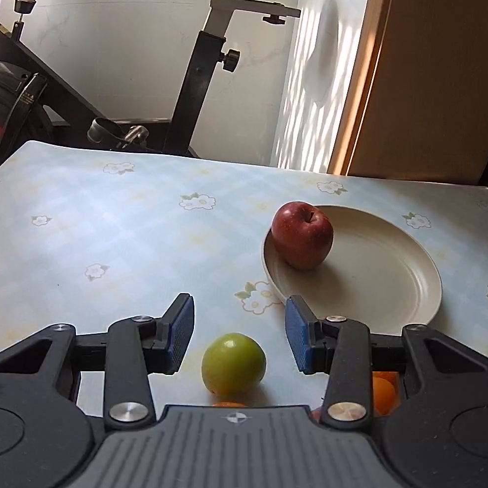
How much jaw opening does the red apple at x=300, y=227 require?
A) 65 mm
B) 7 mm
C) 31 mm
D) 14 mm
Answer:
A
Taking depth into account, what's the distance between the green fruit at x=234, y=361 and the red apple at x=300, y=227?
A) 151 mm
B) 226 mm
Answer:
A
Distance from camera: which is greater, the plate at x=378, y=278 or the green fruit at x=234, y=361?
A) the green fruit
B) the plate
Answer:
B
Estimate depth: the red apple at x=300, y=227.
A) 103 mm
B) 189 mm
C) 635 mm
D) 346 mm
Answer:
D
